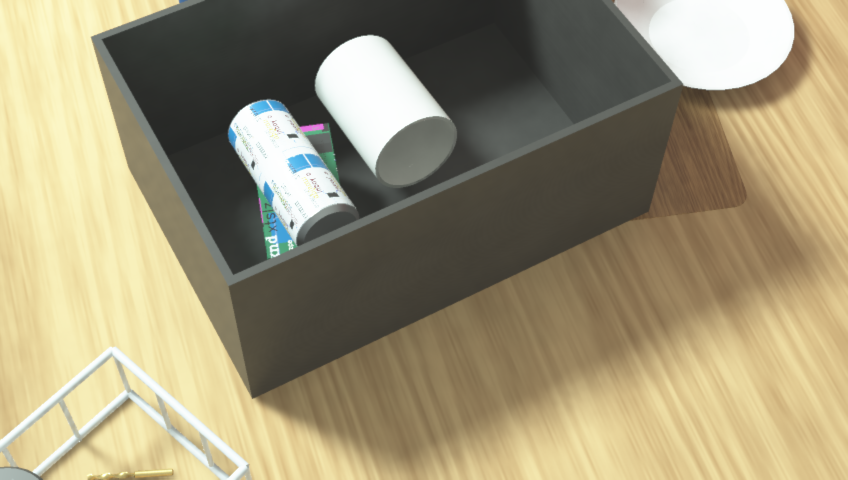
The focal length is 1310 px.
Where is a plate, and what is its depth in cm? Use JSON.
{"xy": [715, 38], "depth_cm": 125.1}
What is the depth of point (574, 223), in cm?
108.7
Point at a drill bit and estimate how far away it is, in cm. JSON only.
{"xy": [134, 474], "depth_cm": 99.4}
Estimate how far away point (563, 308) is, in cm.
108.7
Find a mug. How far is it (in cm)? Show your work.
Location: (384, 109)
Opposite edges: (340, 47), (431, 173)
Size in pixels = √((431 − 340)² + (173 − 47)²) = 155 px
True size ≈ 13.0 cm
Depth = focal length × true size / size in pixels = 1310 × 13.0 / 155 = 109.9 cm
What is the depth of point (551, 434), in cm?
102.3
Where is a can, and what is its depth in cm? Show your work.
Location: (289, 172)
Opposite edges: (260, 189), (317, 153)
Size in pixels = √((317 − 260)² + (189 − 153)²) = 67 px
True size ≈ 5.2 cm
Depth = focal length × true size / size in pixels = 1310 × 5.2 / 67 = 101.7 cm
